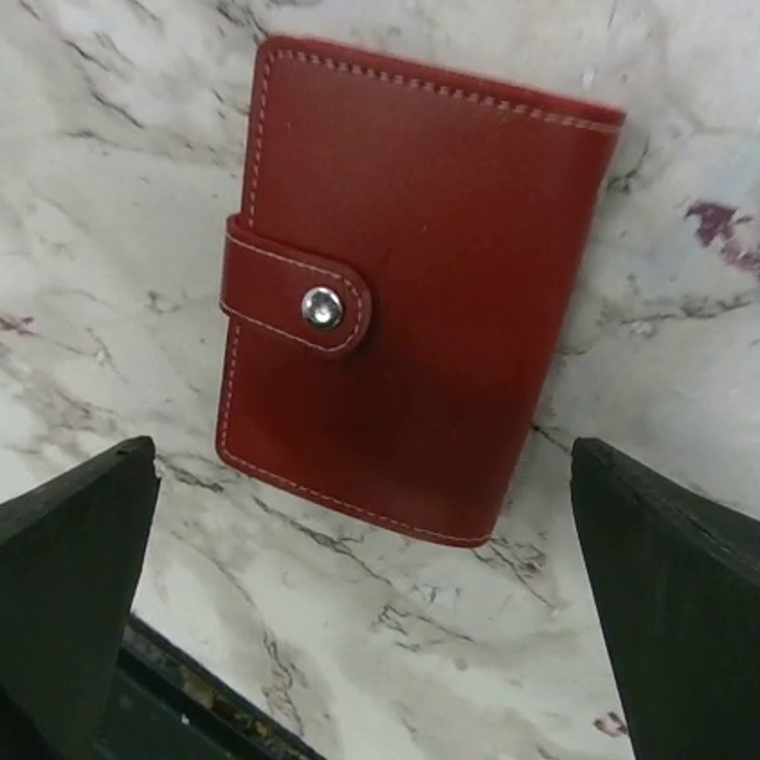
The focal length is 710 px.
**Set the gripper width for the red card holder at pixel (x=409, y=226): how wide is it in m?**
roughly 0.076 m

